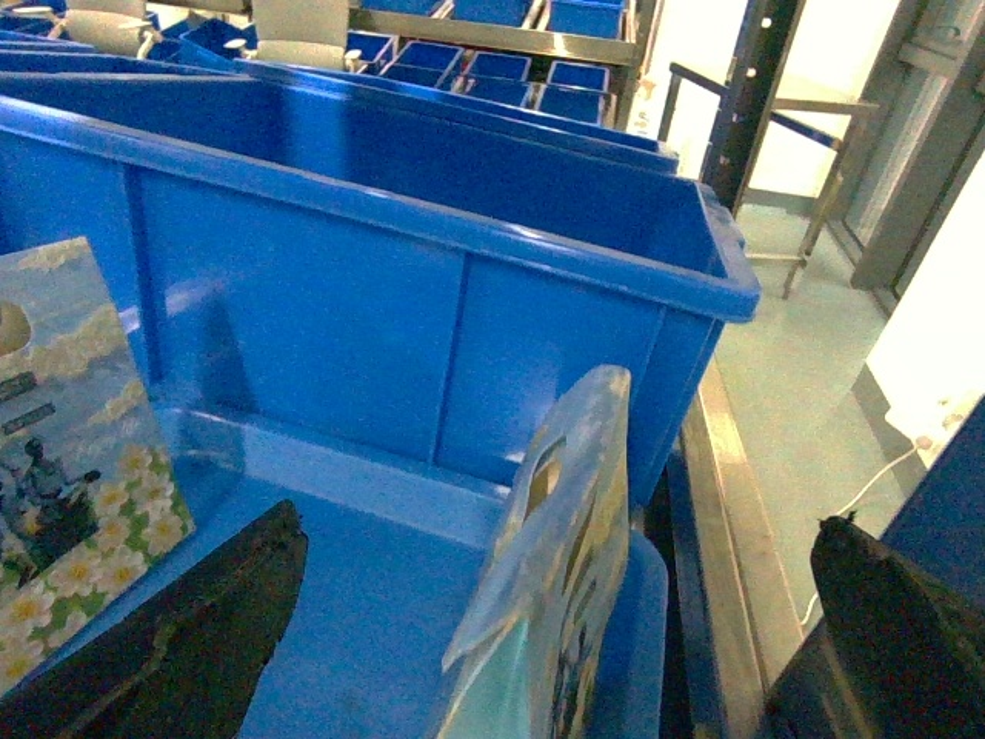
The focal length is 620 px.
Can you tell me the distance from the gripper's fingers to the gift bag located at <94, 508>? approx. 10.1in
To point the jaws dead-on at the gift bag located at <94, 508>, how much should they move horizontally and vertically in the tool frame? 7.6in left; 4.5in down
